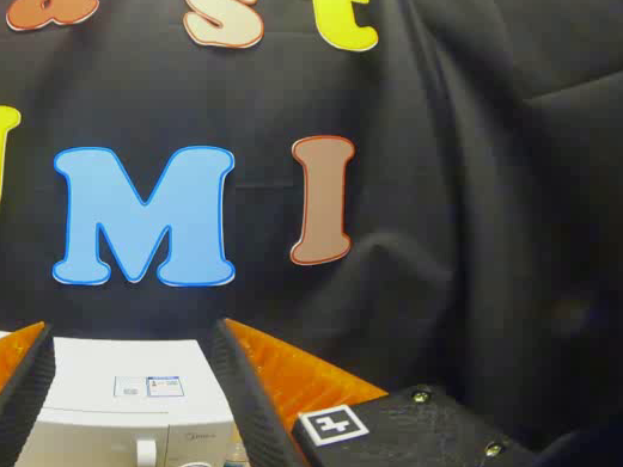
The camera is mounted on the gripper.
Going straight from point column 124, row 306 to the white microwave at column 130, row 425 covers 35.7 centimeters.
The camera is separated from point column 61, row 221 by 59.3 centimeters.
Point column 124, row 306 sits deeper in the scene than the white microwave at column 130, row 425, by 30.6 centimeters.
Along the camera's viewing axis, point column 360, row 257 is 84.6 centimeters out.
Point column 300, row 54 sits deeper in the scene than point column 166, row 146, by 12.5 centimeters.
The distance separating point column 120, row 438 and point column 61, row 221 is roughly 46.9 centimeters.
